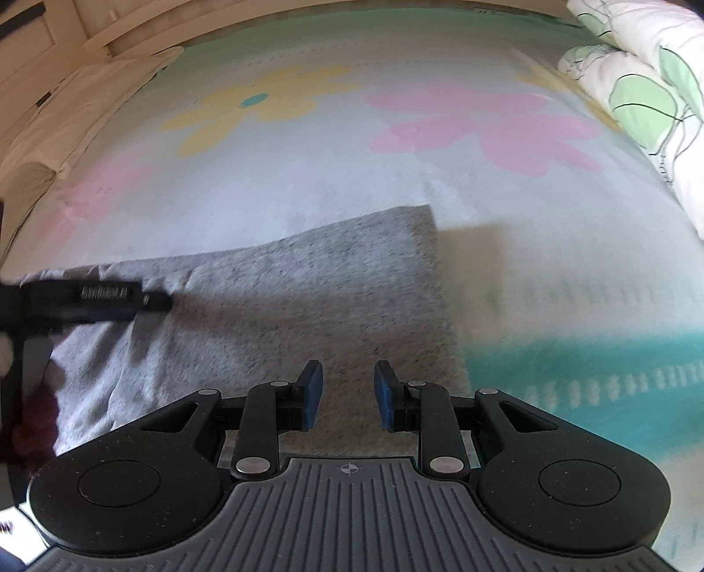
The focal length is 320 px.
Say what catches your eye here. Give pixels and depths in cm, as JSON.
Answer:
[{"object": "pale blanket", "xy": [352, 185], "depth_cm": 29.1}]

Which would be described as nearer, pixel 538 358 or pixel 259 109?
pixel 538 358

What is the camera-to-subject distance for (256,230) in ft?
0.922

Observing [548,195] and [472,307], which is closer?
[472,307]

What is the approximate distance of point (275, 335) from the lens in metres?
0.179

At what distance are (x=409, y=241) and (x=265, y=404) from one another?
155 millimetres

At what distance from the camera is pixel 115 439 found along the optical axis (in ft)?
0.184

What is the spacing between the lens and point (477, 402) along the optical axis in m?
0.085

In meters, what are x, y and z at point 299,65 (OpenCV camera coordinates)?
(-0.089, -0.423, 0.497)

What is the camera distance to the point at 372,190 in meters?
0.284

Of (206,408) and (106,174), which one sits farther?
(106,174)

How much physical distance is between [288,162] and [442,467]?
0.334m

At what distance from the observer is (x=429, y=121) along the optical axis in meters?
0.336

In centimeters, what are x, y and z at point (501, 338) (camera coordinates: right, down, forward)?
(9.4, 2.7, 18.6)

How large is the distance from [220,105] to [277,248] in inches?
15.49

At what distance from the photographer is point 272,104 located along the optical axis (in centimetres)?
42.1

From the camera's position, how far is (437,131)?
1.056 ft

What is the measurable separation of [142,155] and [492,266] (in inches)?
20.28
